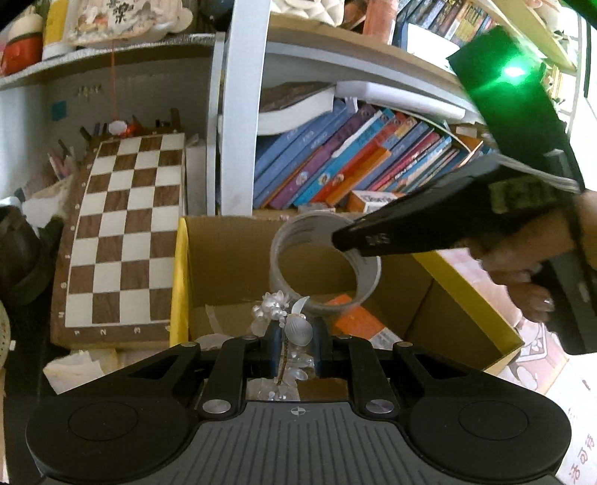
Given the spot at pixel (283, 186) and the spot at pixel (181, 287), return the one farther from the camera. The spot at pixel (283, 186)
Please determine how far apart the spot at pixel (166, 108) and the spot at pixel (354, 365) are. 579 mm
Which of these two is further from the camera: the spot at pixel (133, 142), the spot at pixel (166, 108)? The spot at pixel (166, 108)
Depth reading at the spot at pixel (460, 157)? 508 mm
Roughly how far is the spot at pixel (283, 186) from the spot at pixel (460, 157) in the actual scene? 398 mm
Is it the spot at pixel (421, 69) or the spot at pixel (354, 365) that's farther from the camera? The spot at pixel (421, 69)
How far is the spot at pixel (421, 69) to the spot at pixel (181, 287)? 438 mm
